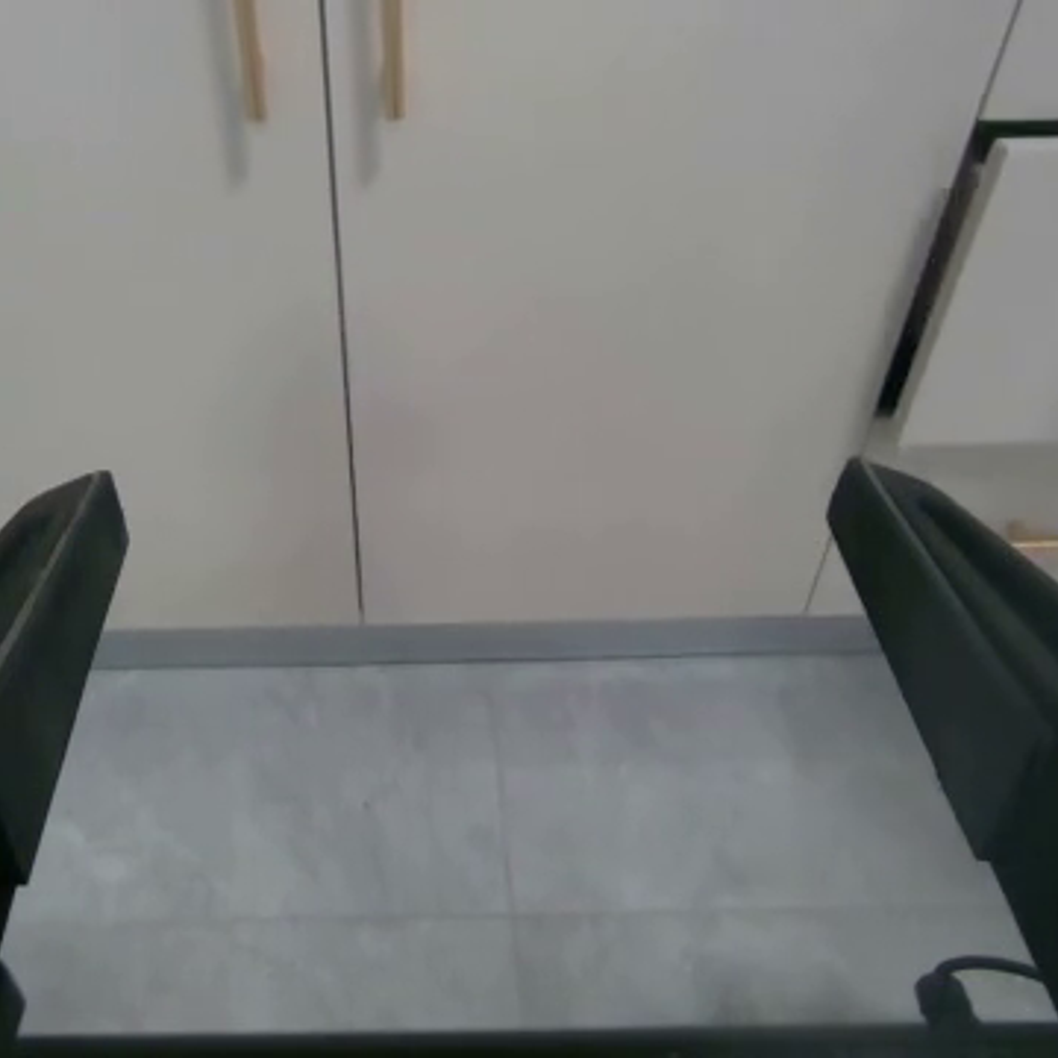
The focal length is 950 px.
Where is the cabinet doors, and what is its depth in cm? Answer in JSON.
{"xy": [354, 295], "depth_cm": 64.6}
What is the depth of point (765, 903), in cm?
76.6
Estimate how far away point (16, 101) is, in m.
0.55
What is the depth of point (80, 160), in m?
0.58
